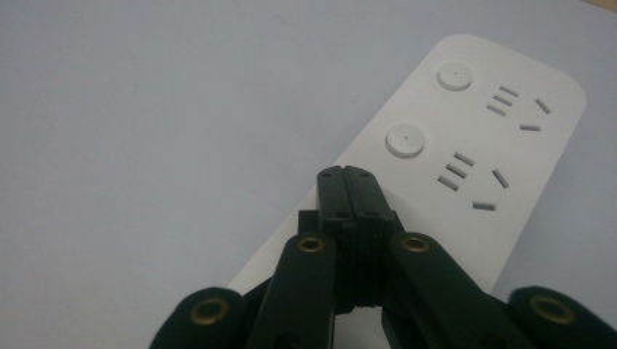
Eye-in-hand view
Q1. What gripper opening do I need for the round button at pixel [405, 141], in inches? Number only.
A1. 0.6

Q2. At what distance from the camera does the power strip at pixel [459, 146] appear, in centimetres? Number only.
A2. 12.2

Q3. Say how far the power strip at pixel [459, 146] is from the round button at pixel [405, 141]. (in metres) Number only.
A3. 0.021

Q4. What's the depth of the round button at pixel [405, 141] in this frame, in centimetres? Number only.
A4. 12.2

